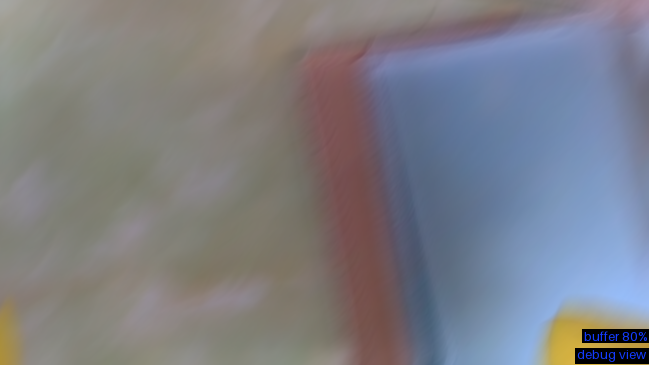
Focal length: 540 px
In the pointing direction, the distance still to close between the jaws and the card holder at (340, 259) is 1.5 inches.
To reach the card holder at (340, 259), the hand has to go right.
